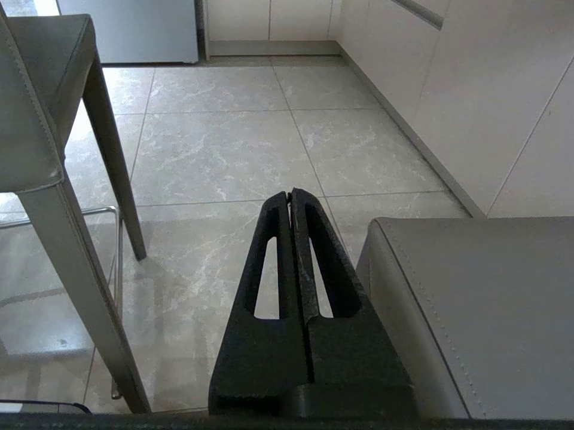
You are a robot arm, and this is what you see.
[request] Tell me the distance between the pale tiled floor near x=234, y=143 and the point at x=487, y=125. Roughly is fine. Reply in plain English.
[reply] From the pale tiled floor near x=234, y=143 to the point at x=487, y=125 it is 79 cm.
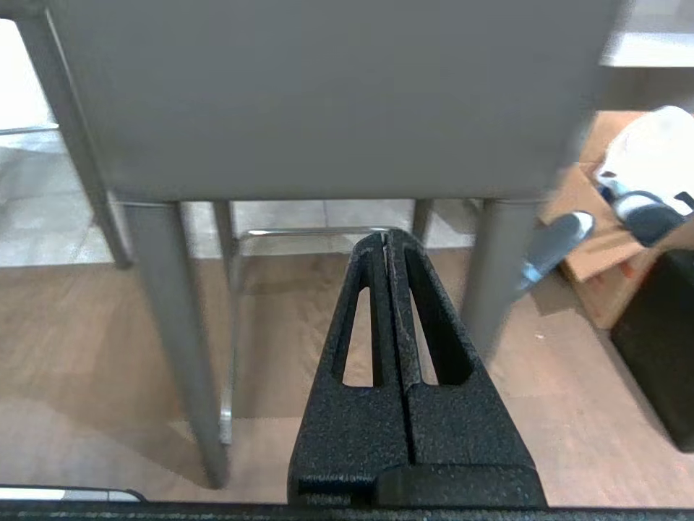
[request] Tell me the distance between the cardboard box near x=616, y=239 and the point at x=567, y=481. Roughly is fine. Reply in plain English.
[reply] From the cardboard box near x=616, y=239 to the point at x=567, y=481 it is 44 cm.
